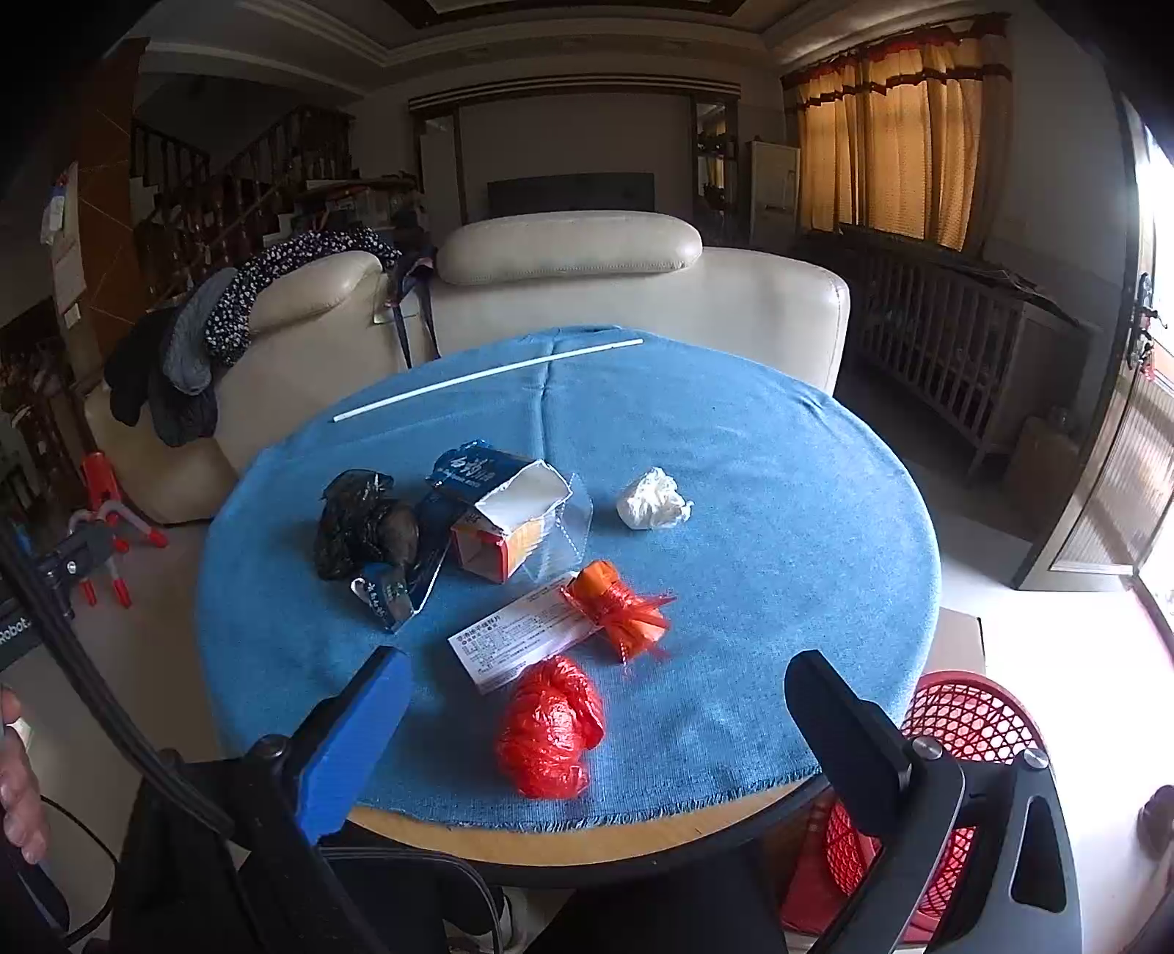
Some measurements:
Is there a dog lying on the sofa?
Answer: No, there is not.
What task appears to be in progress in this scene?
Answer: Discarded items appear to be being cleared from a table with grippers.
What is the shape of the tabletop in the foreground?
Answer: Round
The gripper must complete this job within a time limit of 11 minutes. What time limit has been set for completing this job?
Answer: 11 minutes
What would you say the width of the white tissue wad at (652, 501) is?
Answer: 5.5 cm.
